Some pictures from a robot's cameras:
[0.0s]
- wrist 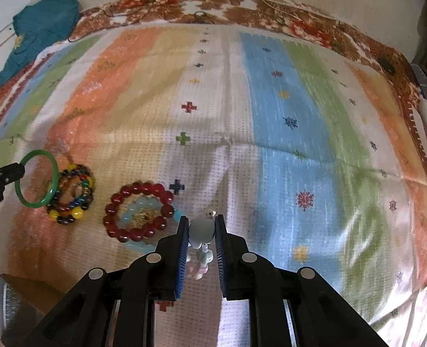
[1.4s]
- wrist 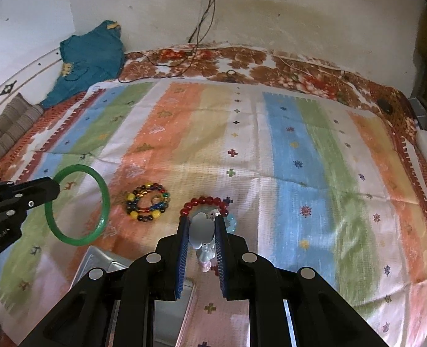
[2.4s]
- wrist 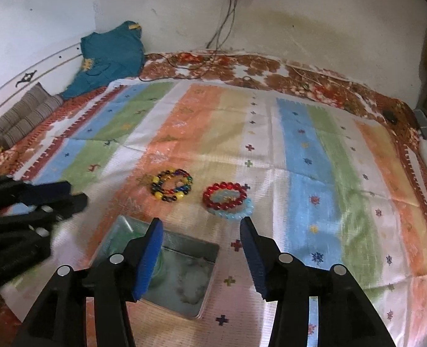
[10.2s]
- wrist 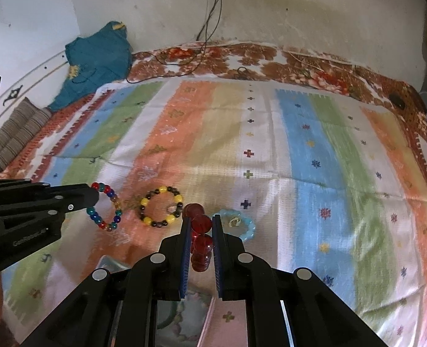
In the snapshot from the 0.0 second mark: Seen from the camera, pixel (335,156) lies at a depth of 22.5 centimetres.
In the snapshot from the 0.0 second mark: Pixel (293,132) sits 23.7 centimetres from the camera.
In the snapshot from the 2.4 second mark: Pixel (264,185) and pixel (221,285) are 19.7 centimetres apart.
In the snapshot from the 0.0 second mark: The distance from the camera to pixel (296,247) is 17.1 centimetres.
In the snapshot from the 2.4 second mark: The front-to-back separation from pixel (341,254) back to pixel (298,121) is 27.6 centimetres.
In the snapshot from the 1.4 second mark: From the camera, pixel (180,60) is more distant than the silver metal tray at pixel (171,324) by 57.3 centimetres.
